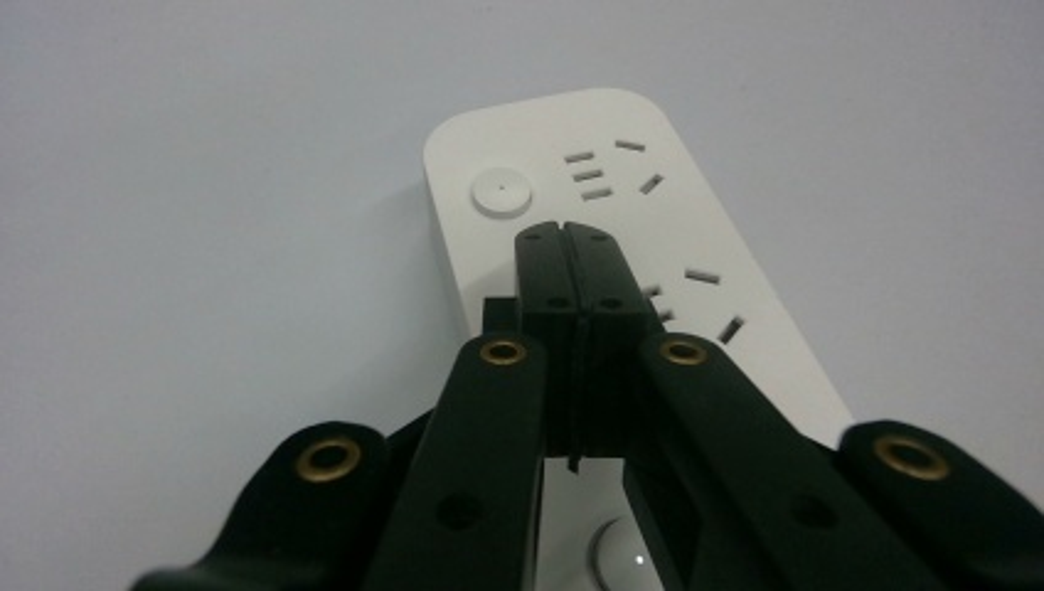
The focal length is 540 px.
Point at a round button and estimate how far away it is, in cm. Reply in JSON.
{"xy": [501, 190], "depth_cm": 13.2}
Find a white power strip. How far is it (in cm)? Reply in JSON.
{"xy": [574, 156], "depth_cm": 14.0}
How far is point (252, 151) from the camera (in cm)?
18.2
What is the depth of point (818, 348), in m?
0.146
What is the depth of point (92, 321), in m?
0.148
